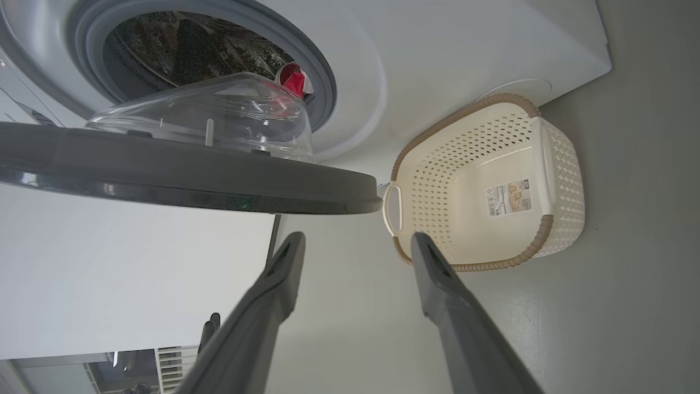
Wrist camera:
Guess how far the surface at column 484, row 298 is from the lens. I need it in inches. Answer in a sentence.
In camera coordinates, the surface at column 484, row 298 has a depth of 20.5 inches.
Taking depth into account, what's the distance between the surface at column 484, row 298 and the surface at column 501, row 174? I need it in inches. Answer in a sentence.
distance from the surface at column 484, row 298 to the surface at column 501, row 174 is roughly 9.5 inches
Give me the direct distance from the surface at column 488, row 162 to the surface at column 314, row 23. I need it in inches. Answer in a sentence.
Measured point to point, the surface at column 488, row 162 and the surface at column 314, row 23 are 16.2 inches apart.
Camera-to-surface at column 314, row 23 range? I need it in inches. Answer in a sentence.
In camera coordinates, the surface at column 314, row 23 has a depth of 11.3 inches.
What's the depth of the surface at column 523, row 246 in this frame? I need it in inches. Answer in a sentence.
The camera is separated from the surface at column 523, row 246 by 17.9 inches.
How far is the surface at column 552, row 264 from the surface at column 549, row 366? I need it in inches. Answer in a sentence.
The distance of the surface at column 552, row 264 from the surface at column 549, row 366 is about 6.3 inches.
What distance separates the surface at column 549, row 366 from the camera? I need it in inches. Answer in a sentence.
The image puts the surface at column 549, row 366 at a depth of 16.2 inches.
